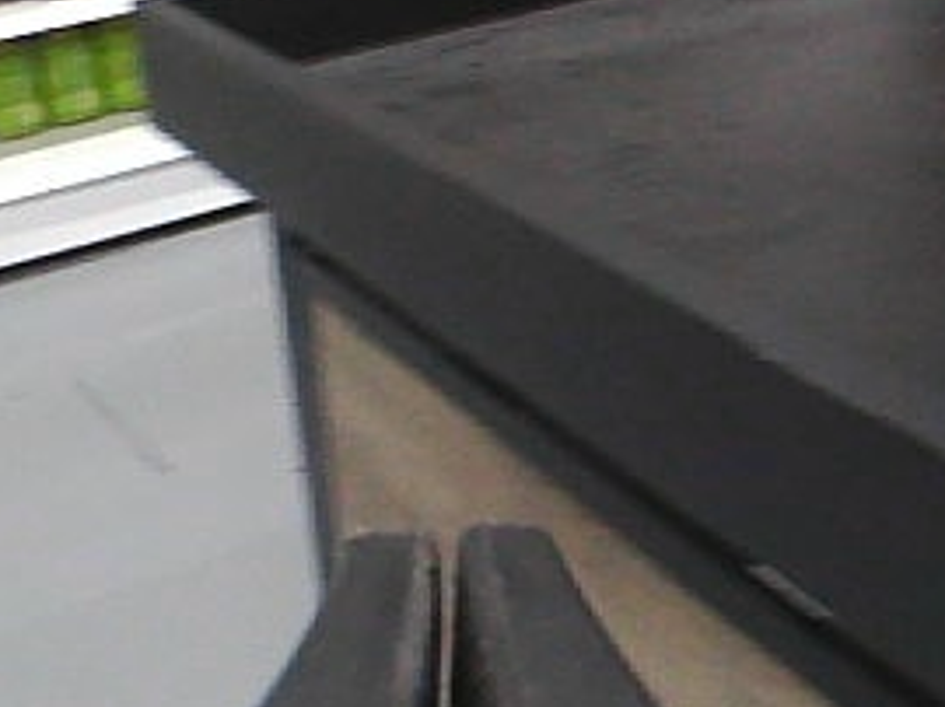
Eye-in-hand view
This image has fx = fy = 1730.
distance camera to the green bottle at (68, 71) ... 3132 mm
